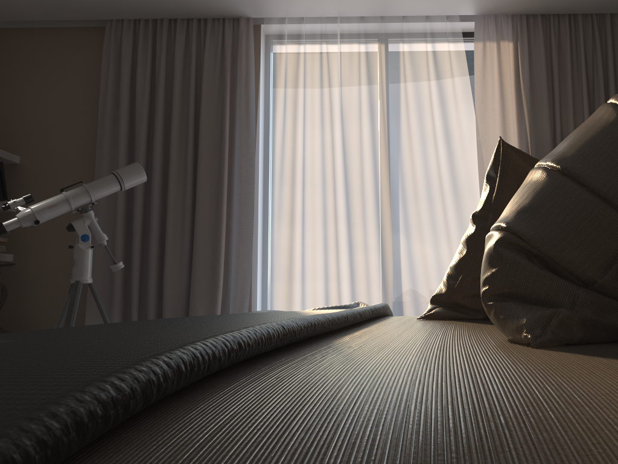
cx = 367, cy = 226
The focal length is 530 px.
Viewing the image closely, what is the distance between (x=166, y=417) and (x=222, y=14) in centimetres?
361

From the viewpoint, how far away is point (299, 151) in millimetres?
3524

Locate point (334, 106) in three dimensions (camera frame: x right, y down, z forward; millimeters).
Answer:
(-223, -809, 3561)

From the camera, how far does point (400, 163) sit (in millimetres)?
3475

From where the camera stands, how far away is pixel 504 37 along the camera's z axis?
3.53m

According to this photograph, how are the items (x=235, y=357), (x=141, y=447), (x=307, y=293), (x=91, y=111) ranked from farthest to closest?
(x=91, y=111) → (x=307, y=293) → (x=235, y=357) → (x=141, y=447)

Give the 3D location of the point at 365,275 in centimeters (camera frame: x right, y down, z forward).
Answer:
(-1, 31, 335)

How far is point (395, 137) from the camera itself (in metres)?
3.52

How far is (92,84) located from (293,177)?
153 cm

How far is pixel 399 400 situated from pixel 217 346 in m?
0.16

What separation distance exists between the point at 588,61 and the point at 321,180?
6.34ft

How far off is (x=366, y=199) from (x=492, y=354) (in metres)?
2.96

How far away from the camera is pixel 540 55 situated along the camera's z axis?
3.49 meters

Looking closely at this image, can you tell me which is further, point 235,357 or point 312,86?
point 312,86

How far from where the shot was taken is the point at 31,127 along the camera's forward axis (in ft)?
11.7

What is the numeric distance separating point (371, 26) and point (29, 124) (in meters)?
2.40

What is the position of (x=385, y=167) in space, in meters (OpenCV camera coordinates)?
(0.12, -0.38, 3.43)

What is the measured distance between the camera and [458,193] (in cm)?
344

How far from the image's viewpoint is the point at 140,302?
331 centimetres

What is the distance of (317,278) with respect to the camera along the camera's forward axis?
3.39 m

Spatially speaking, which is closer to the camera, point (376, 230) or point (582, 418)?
point (582, 418)

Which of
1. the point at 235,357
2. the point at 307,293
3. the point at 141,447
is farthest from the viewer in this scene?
the point at 307,293

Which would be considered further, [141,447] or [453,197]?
[453,197]
